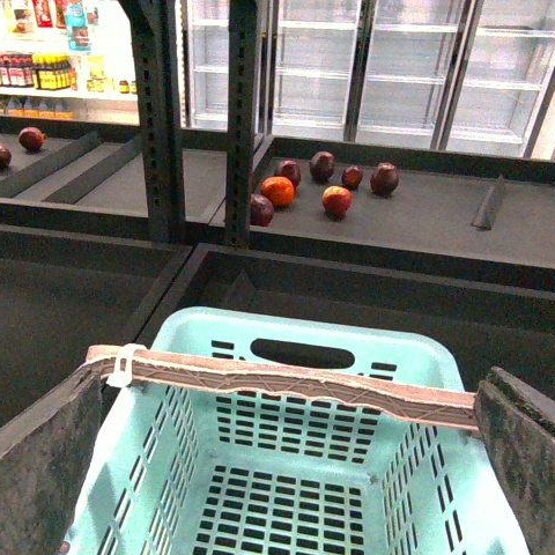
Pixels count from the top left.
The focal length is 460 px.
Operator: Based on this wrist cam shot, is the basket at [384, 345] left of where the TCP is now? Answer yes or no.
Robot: no
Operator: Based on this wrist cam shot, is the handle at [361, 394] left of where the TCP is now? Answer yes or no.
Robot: no
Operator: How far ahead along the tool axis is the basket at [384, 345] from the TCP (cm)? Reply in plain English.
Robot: Counting only the direction the gripper points, the basket at [384, 345] is ahead of the jaw tips by 29 centimeters.
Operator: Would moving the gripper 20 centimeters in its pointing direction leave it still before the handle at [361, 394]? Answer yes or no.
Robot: no
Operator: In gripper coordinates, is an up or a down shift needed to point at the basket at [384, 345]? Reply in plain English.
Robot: In the gripper frame, pointing straight at the basket at [384, 345] requires the gripper to move down.
